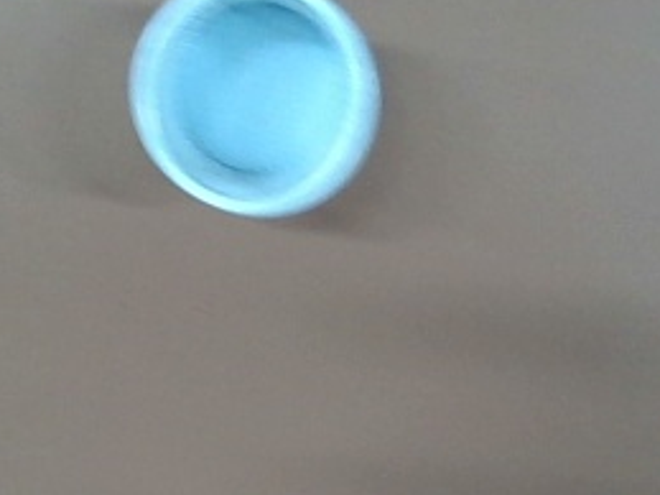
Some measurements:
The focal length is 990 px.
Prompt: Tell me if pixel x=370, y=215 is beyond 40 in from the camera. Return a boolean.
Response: False

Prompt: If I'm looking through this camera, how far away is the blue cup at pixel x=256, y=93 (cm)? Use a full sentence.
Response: The depth of the blue cup at pixel x=256, y=93 is 47.4 cm.

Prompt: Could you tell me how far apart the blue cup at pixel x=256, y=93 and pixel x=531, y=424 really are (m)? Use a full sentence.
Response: The segment joining the blue cup at pixel x=256, y=93 and pixel x=531, y=424 has a length of 0.221 m.

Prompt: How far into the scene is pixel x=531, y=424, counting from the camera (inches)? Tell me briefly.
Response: The distance from the camera to pixel x=531, y=424 is 20.4 in.

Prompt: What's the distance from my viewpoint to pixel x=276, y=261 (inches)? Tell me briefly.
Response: From the lens, pixel x=276, y=261 is about 19.5 in away.

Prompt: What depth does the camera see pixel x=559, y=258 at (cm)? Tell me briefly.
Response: The camera sees pixel x=559, y=258 at a depth of 50.3 cm.

